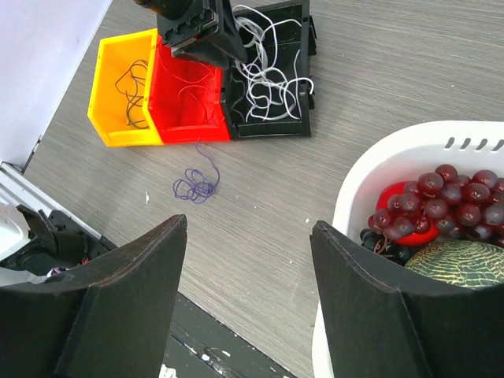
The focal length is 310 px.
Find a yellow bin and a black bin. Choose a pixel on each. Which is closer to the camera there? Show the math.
Yellow bin: pixel (123, 74), depth: about 56.2 cm
Black bin: pixel (231, 96), depth: about 44.0 cm
Comparison: 44.0 < 56.2
Closer to the camera: black bin
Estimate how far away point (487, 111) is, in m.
0.383
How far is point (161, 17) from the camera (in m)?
0.345
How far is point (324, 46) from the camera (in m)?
0.473
